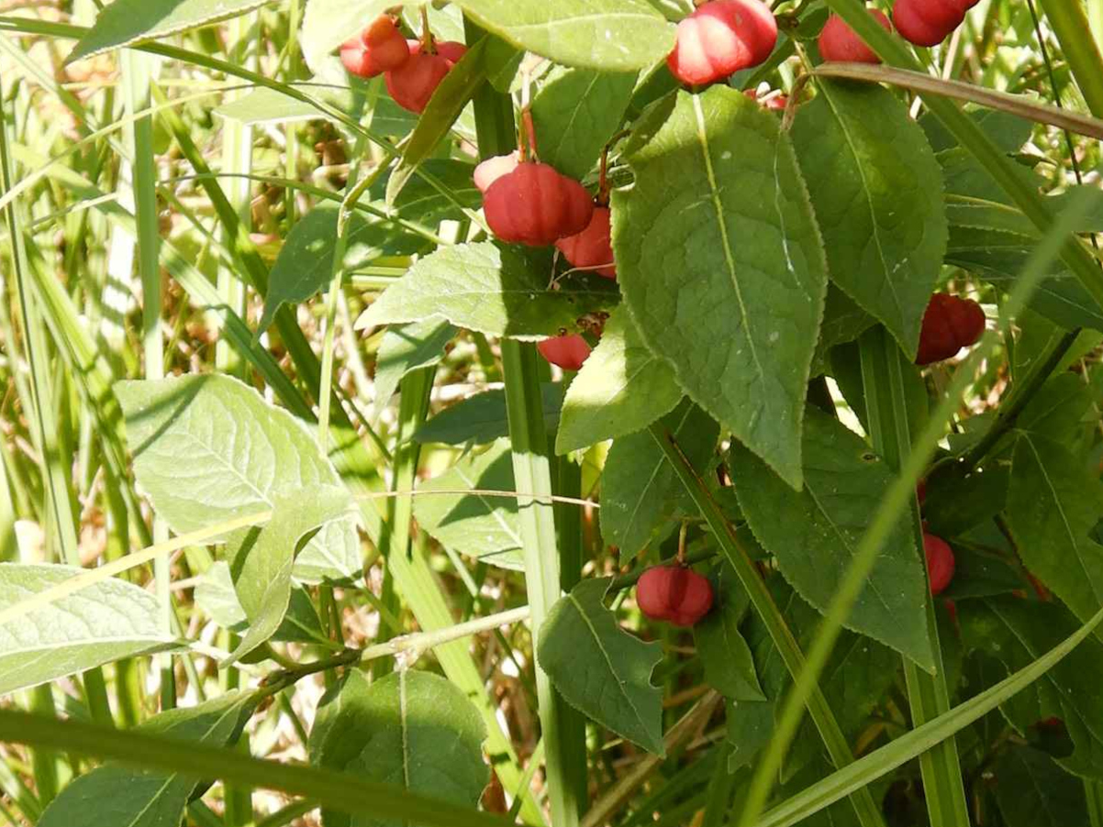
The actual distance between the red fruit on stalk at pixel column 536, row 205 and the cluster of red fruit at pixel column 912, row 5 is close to 5.7 centimeters.
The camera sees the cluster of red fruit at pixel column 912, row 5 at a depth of 32.0 centimeters.
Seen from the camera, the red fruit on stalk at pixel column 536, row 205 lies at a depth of 31.3 centimeters.
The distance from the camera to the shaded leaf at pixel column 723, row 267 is 29.5 centimeters.
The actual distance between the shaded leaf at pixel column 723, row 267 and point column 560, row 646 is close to 8.0 centimeters.
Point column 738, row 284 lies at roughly 29.3 centimeters from the camera.
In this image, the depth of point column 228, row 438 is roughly 38.0 centimeters.
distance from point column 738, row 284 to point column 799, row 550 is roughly 4.7 centimeters
